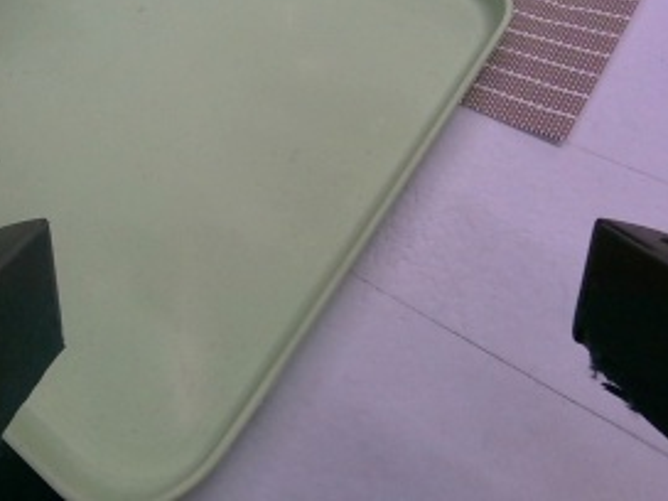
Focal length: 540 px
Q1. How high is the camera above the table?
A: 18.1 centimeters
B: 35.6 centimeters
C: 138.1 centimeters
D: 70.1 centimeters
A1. A: 18.1 centimeters

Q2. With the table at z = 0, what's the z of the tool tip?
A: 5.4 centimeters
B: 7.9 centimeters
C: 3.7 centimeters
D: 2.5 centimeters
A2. B: 7.9 centimeters

